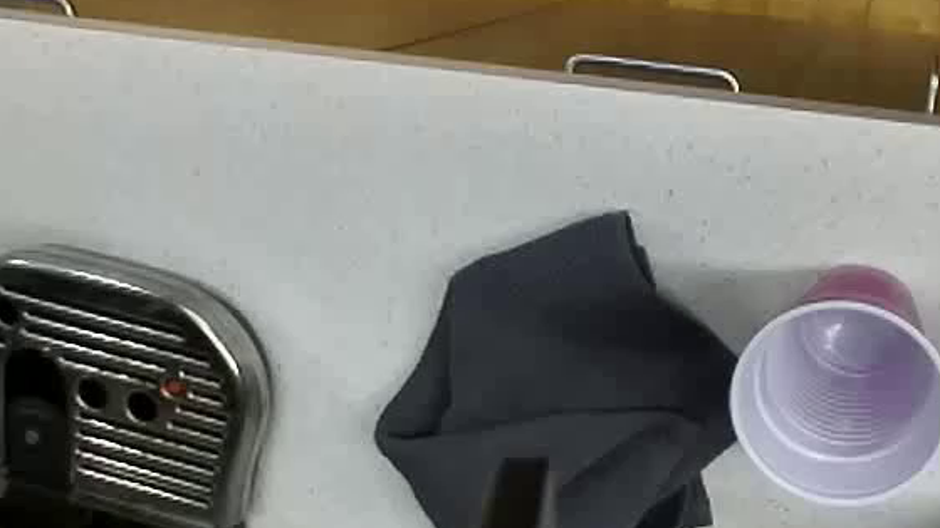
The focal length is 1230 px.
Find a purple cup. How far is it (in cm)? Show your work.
Pixel: (840, 374)
Edges: (762, 469), (921, 332)
Span in the image = sqrt((921 - 762)**2 + (469 - 332)**2) = 210 px
Real span ~ 9.5 cm
Distance = focal length * real span / span in the image = 1230 * 9.5 / 210 = 55.6 cm
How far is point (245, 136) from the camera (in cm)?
66.6
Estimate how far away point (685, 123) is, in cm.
61.2
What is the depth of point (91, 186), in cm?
69.9
